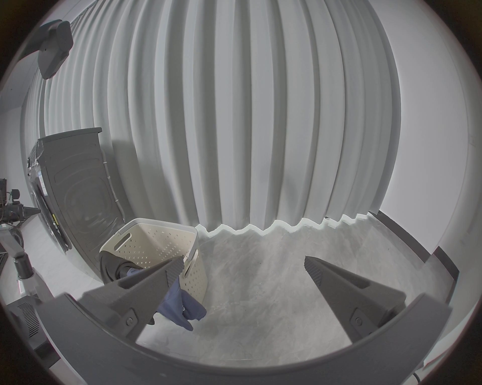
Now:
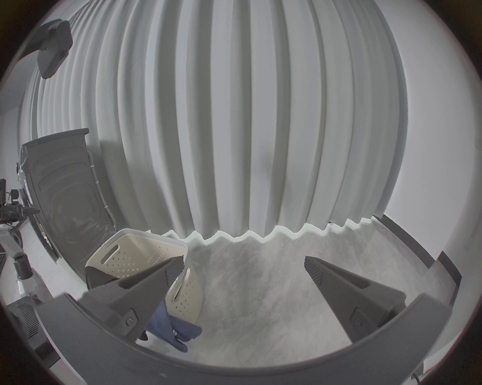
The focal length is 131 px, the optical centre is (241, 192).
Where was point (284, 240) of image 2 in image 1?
[282, 233]
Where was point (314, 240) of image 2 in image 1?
[311, 233]
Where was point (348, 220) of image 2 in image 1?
[344, 216]
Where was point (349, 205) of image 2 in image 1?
[344, 201]
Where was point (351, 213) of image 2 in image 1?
[347, 208]
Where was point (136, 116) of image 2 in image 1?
[147, 117]
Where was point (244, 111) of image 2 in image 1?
[245, 115]
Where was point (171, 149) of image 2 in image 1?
[180, 148]
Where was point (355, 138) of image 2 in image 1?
[348, 138]
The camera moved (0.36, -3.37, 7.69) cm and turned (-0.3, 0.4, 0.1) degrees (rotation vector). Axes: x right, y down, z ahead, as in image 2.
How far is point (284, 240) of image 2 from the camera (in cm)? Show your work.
In image 1: (282, 233)
Lens distortion: small
Without the rotation = (282, 233) rotated by (0.3, -0.4, -0.1) degrees = (281, 232)
Parallax in y = 232 − 240 = -8 px, too small to triangulate
Depth ≈ 85.2 cm
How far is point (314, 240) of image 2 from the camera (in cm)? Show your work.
In image 1: (311, 233)
Lens distortion: too large to triangulate
Depth ≈ 82.6 cm
